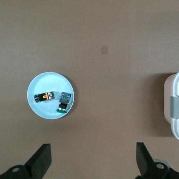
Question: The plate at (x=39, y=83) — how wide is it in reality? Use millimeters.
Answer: 187 millimeters

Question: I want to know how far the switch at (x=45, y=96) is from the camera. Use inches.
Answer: 21.8 inches

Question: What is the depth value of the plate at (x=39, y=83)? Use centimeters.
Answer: 57.4 centimeters

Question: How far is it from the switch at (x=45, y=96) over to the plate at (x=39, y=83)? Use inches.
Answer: 2.4 inches

